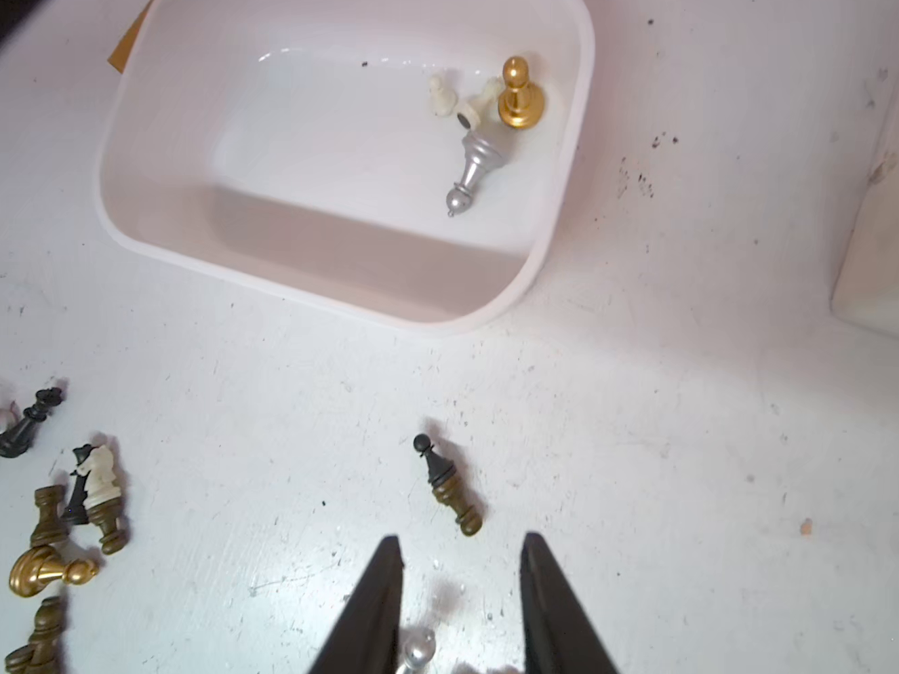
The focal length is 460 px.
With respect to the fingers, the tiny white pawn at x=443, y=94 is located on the left.
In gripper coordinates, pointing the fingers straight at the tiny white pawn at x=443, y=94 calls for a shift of 1.4 cm left and 6.8 cm up.
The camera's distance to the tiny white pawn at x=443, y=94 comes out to 26.7 cm.
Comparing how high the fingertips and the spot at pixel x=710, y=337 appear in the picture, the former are lower.
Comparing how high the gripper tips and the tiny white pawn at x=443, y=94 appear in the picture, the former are lower.
